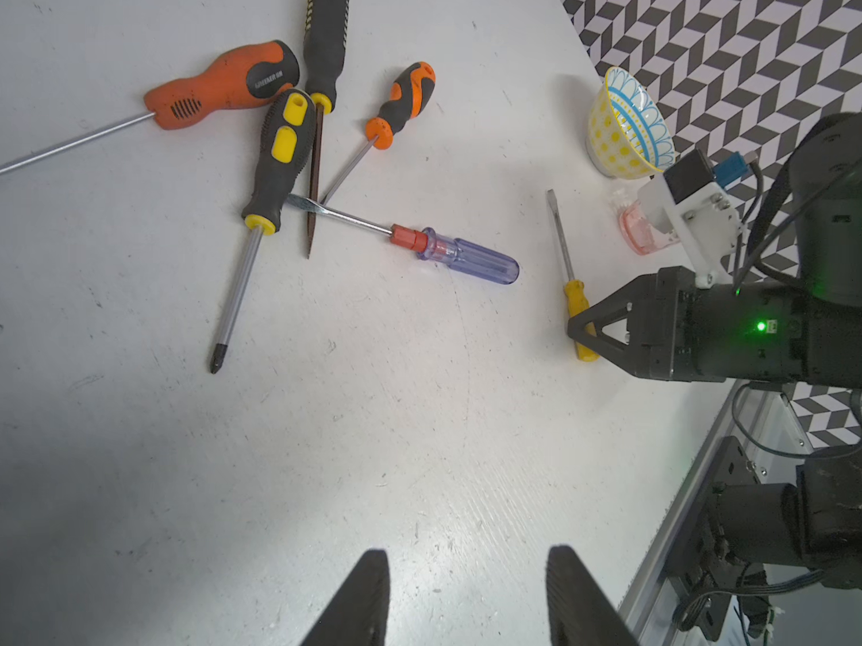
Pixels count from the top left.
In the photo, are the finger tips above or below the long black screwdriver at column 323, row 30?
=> Below
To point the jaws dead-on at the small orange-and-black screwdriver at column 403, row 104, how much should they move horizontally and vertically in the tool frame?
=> Left by 1.2 inches, up by 4.0 inches
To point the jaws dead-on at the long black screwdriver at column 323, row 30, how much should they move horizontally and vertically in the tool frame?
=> Left by 3.1 inches, up by 5.5 inches
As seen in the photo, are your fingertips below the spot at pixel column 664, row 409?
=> Yes
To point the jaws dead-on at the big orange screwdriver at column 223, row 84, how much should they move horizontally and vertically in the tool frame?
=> Left by 4.7 inches, up by 4.2 inches
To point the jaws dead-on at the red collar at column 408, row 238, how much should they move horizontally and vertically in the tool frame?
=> Left by 1.0 inches, up by 1.1 inches
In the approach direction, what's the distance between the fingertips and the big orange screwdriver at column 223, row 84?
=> 7.0 inches
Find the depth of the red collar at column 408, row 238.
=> 9.9 inches
